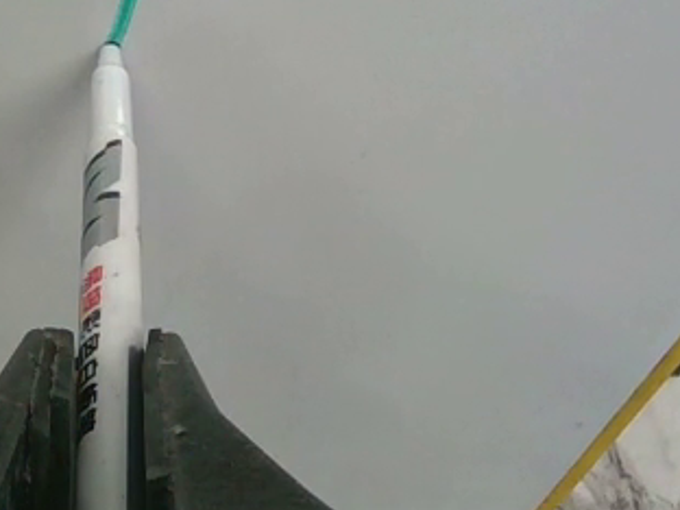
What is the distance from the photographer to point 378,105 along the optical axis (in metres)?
0.212

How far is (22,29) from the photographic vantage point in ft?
0.589

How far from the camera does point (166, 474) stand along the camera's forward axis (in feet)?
0.282

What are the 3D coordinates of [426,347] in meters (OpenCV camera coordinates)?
(0.022, 0.025, 0.270)

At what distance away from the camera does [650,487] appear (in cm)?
45.9

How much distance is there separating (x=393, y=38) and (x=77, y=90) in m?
0.067

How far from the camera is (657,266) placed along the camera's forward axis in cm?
26.7

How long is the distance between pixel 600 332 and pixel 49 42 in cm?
17.4

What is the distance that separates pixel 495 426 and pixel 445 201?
96 millimetres

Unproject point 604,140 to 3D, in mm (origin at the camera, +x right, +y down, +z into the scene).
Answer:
(59, -27, 233)

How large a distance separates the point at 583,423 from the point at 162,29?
19.1 cm

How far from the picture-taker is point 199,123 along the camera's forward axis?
0.670ft

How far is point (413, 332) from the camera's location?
266 millimetres

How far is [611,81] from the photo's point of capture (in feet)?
0.727

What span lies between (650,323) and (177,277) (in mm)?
134

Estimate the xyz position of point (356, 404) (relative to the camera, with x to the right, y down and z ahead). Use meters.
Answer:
(0.003, 0.043, 0.282)

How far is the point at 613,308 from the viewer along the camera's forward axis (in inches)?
10.81
